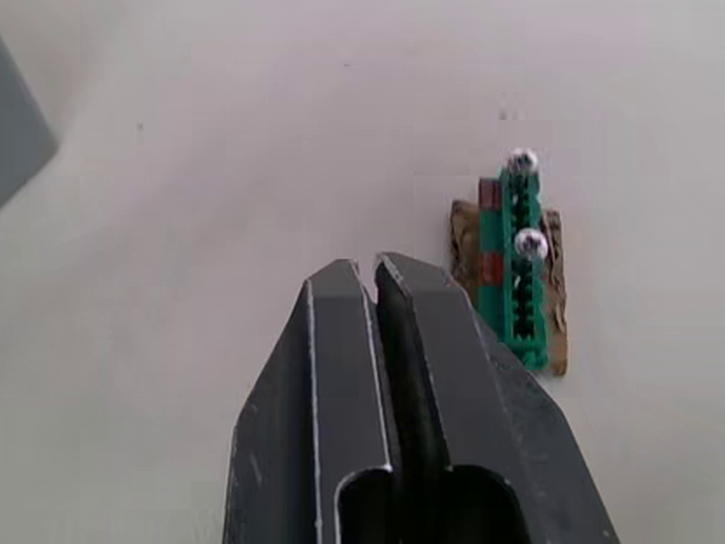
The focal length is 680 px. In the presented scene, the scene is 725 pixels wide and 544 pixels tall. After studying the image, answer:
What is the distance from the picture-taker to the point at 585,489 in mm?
64

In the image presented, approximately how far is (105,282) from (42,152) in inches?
1.51

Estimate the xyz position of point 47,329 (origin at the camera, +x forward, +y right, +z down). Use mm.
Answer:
(144, -69, 13)

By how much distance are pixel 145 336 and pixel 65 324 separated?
0.019 m

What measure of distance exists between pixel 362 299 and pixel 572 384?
0.263ft

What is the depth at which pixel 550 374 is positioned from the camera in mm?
145

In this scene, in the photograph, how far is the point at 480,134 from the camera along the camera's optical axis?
0.561 ft

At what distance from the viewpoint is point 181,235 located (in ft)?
0.509

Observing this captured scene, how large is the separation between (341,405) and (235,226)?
98 mm

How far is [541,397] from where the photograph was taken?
0.231 ft

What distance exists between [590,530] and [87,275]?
12.3 cm

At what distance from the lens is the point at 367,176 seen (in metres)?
0.165

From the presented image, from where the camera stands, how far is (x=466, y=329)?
0.074m

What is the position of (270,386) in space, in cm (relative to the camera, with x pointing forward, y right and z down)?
(7.1, -1.0, 1.2)

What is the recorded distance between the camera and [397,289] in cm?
8.2

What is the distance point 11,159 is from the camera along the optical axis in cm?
15.2

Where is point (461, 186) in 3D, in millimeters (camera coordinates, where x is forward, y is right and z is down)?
(165, 23, -20)

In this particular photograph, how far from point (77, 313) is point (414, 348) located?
10.1 centimetres
